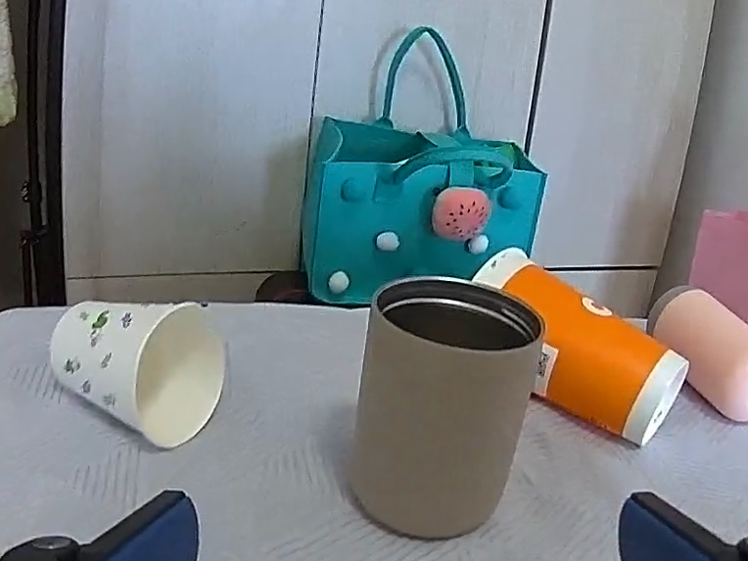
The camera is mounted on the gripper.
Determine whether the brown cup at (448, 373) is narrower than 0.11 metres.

yes

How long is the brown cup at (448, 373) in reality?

I'd guess 0.116 metres.

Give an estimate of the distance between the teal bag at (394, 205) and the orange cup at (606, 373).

Approximately 0.499 metres.

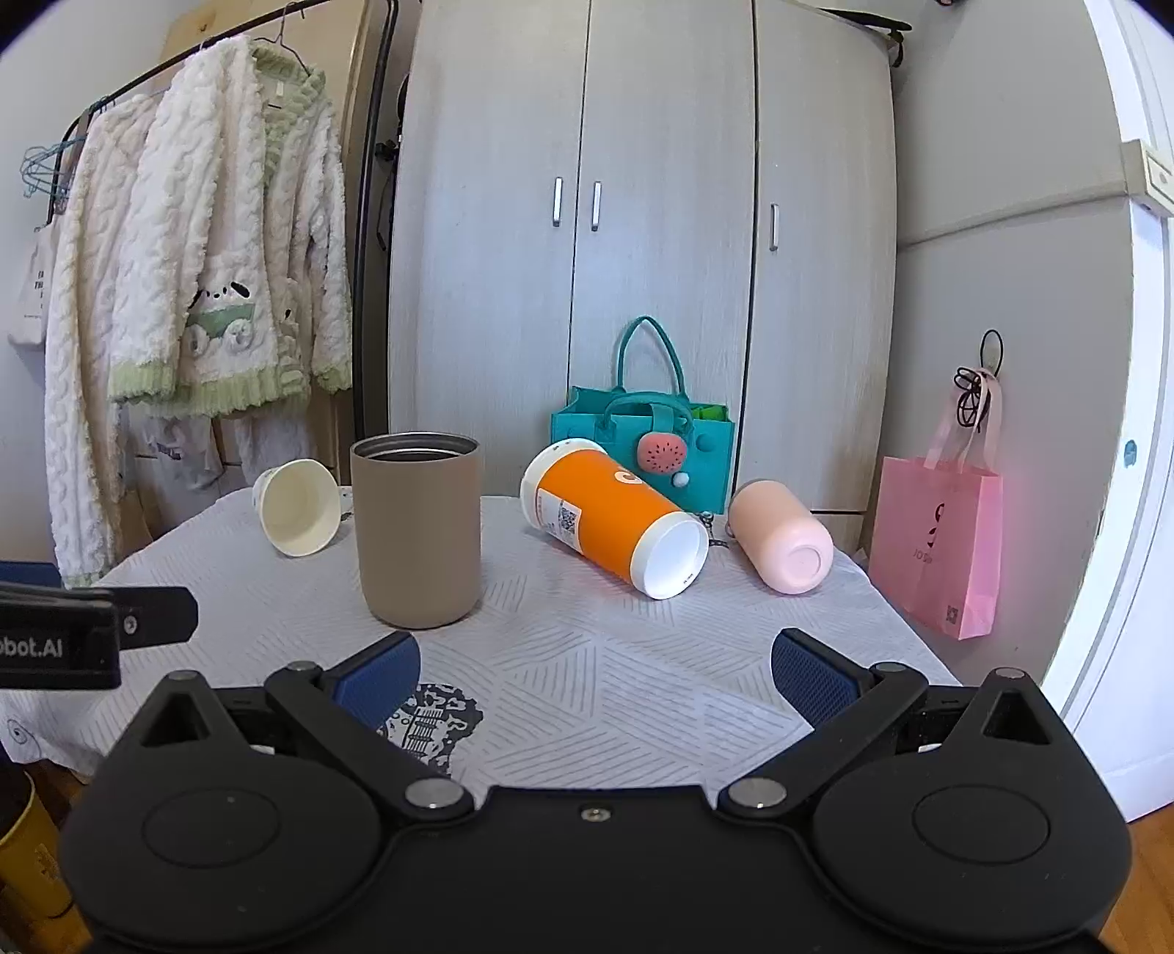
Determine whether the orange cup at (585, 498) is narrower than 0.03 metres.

no

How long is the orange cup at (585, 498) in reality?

I'd guess 0.150 metres.

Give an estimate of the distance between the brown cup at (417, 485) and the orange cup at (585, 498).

Approximately 0.142 metres.

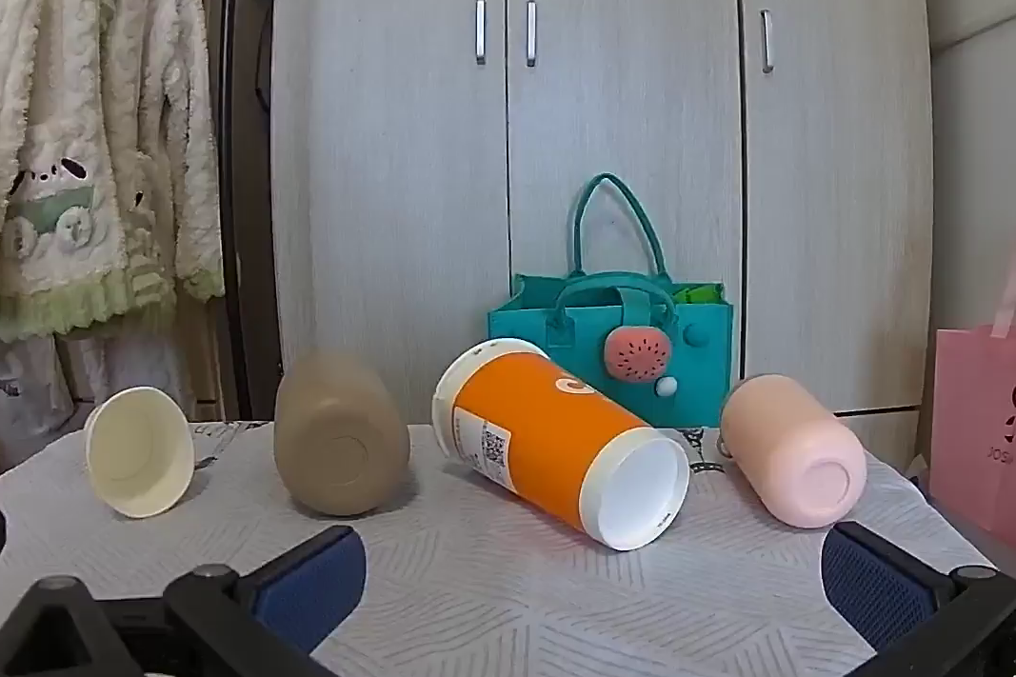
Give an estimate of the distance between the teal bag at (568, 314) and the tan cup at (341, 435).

Approximately 0.492 metres.

